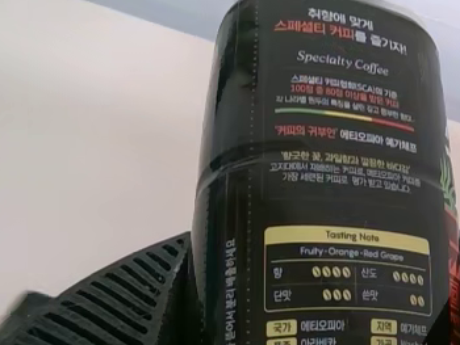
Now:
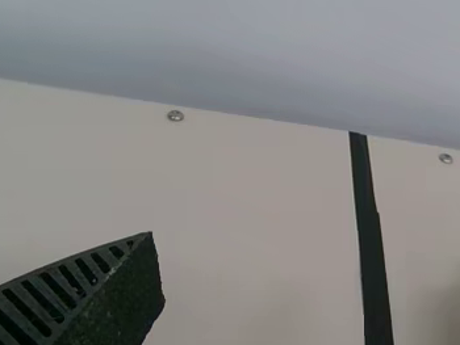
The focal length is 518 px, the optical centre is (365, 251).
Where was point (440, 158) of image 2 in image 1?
out of view
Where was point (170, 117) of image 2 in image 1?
out of view
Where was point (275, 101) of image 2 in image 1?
out of view
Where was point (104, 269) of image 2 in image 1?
on the gripper
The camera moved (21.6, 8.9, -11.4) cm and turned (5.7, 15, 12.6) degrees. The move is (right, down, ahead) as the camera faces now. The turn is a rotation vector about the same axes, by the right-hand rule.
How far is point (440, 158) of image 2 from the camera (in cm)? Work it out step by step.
In image 1: out of view, so can't triangulate
Depth by eye ≈ 50.9 cm
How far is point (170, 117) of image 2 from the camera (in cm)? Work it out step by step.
In image 1: out of view, so can't triangulate
Depth by eye ≈ 46.1 cm
